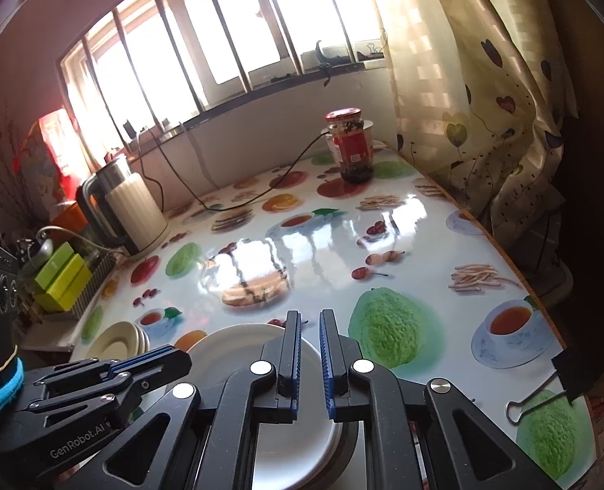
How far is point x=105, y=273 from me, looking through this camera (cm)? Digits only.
52.6
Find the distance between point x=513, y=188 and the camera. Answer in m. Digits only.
0.357
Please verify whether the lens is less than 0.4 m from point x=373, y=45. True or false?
false
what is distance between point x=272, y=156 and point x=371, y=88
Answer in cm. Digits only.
32.3
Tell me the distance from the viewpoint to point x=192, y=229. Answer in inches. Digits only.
20.5
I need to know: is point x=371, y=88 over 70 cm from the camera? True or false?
false
